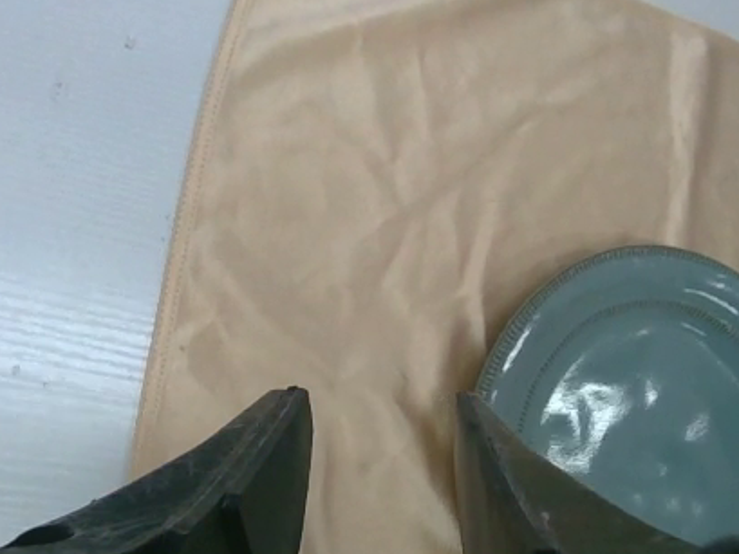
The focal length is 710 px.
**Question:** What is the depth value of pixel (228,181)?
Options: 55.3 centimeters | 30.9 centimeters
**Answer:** 30.9 centimeters

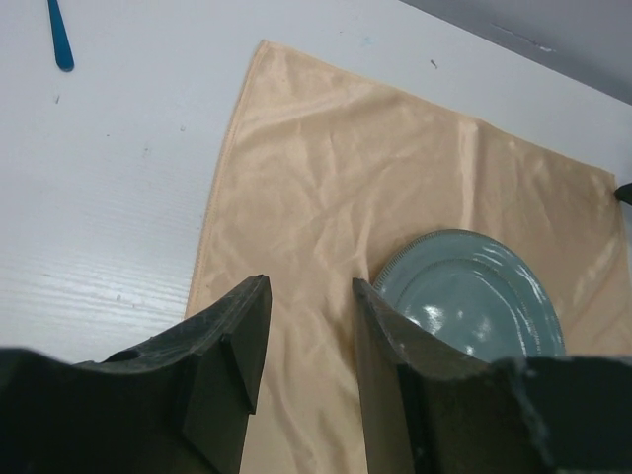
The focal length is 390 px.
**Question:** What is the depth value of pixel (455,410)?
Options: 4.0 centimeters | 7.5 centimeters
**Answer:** 4.0 centimeters

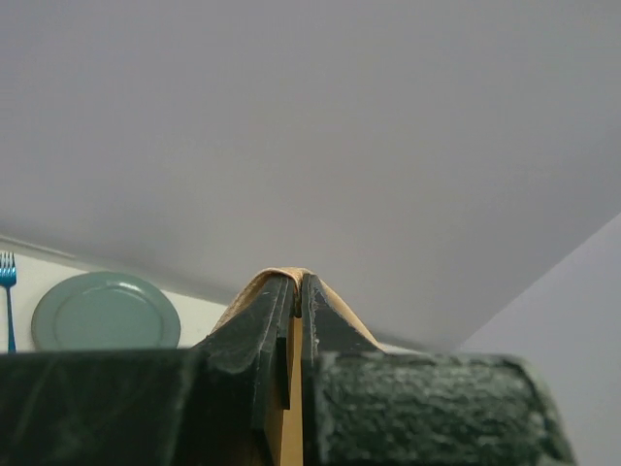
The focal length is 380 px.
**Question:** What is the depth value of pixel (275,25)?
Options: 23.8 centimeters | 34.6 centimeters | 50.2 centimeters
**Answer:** 50.2 centimeters

